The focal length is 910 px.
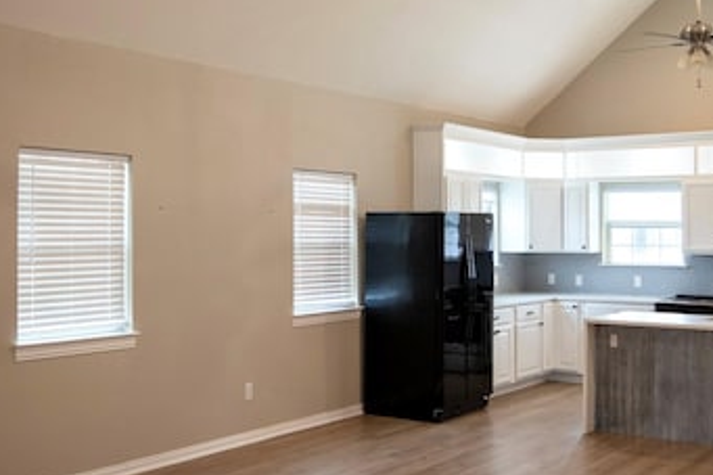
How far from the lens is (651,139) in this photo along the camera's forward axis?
8.95 m

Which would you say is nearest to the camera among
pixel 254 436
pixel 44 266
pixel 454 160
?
pixel 44 266

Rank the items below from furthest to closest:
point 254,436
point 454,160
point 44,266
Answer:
1. point 454,160
2. point 254,436
3. point 44,266

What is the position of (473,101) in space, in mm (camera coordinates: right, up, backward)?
(1164, 1352, -8940)

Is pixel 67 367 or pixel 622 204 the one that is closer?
pixel 67 367

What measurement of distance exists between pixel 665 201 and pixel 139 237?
570 centimetres

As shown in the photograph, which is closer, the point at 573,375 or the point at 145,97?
the point at 145,97

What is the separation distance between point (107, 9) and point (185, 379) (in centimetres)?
244

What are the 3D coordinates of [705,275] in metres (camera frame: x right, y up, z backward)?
(3.44, -0.37, -8.95)

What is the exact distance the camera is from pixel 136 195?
5745 mm

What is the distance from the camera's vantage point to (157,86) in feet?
19.3

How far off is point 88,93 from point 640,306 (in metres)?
5.75

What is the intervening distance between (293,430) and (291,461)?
857 mm

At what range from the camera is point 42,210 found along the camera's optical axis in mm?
5318

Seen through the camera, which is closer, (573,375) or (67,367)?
(67,367)

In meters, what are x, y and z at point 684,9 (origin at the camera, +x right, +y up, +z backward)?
(3.36, 2.33, -9.16)

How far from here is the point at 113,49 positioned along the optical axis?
18.3 feet

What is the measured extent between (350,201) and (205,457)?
2.44 meters

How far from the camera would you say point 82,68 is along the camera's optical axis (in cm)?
542

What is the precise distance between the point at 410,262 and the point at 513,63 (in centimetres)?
260

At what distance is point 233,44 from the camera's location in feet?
20.3

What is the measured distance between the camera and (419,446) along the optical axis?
21.2 ft

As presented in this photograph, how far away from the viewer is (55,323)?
17.8ft
